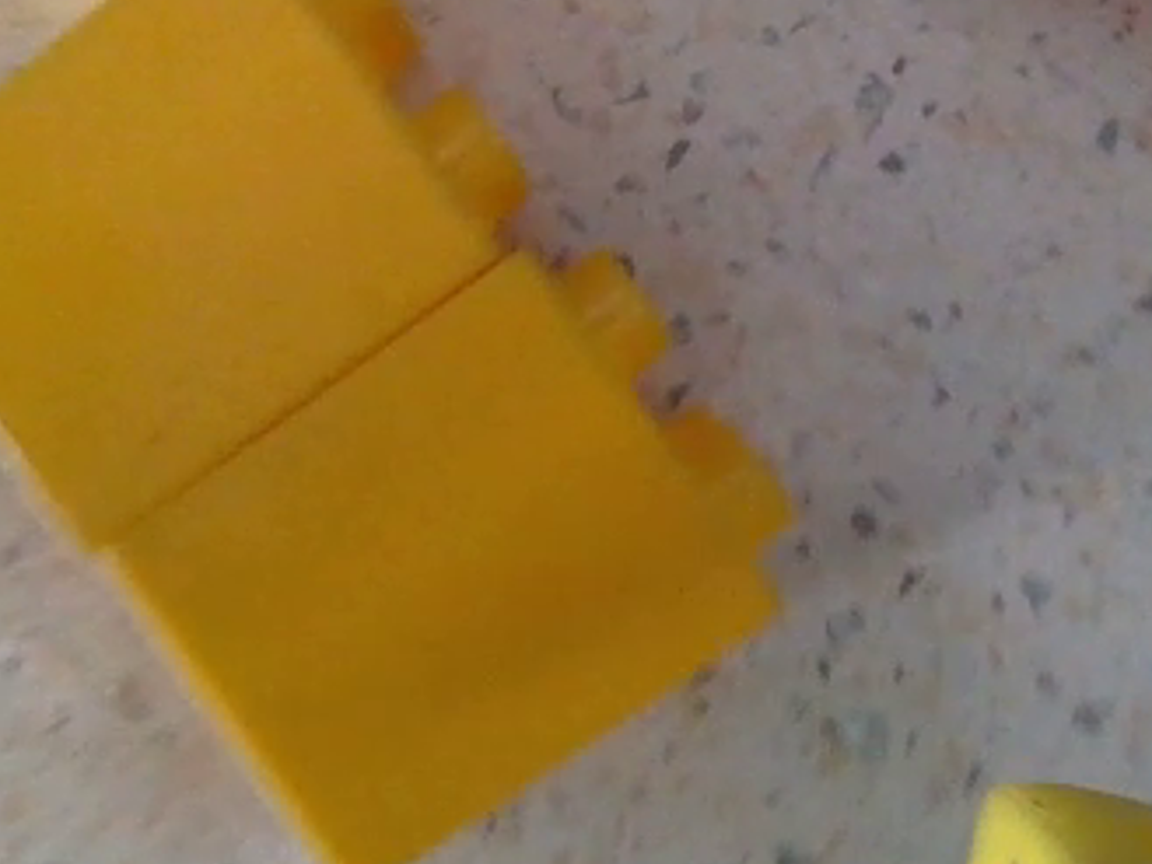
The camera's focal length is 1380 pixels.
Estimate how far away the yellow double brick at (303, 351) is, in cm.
9.9
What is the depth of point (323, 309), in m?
0.098
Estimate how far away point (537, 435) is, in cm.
9.7
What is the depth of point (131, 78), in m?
0.098
